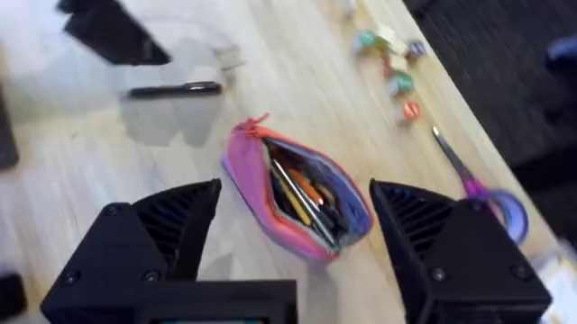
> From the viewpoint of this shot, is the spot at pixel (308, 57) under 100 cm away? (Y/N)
Y
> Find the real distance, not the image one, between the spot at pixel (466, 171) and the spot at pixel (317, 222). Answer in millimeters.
Somewhere around 290 mm.
